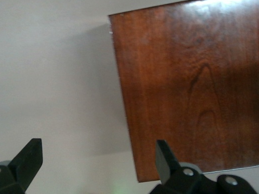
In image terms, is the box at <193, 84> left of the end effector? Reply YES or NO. NO
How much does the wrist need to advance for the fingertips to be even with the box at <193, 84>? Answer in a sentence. Counting only the direction the gripper points, the box at <193, 84> is ahead of the jaw tips by 194 mm.
